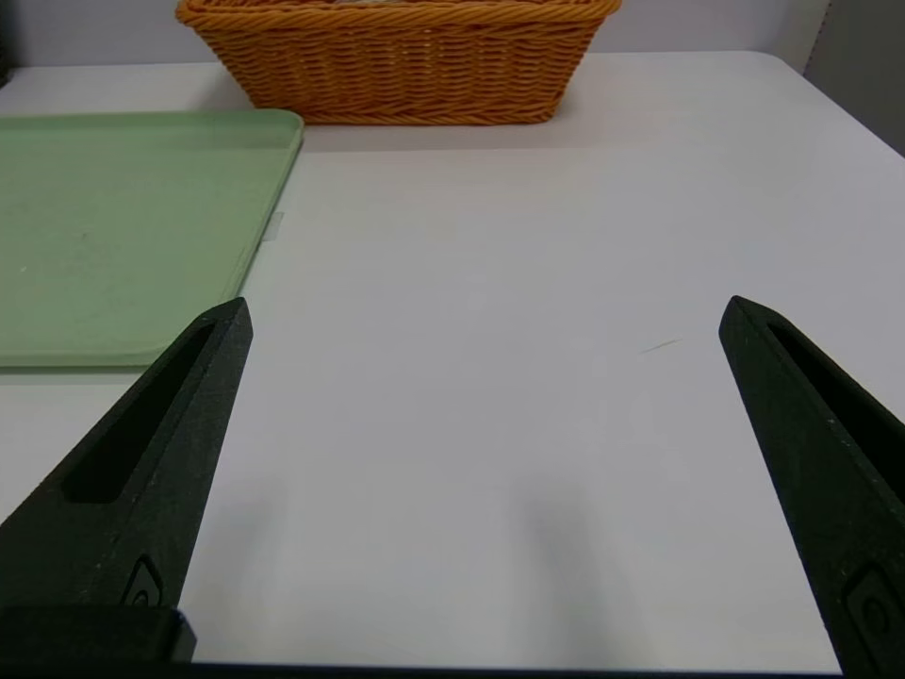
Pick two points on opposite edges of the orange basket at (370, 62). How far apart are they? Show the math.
Real span ≈ 24.3 cm
Edge pixels: (222, 62), (578, 62)
Span in pixels = 578 - 222 = 356 px
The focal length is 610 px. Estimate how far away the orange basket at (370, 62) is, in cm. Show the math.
Distance = focal length * real span / span in pixels = 610 * 24.3 / 356 = 41.6 cm
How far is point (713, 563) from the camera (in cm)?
19.6
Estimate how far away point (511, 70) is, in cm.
41.4
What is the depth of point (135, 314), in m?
0.300
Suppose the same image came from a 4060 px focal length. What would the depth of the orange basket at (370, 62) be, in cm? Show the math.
Distance = focal length * real span / span in pixels = 4060 * 24.3 / 356 = 277.1 cm
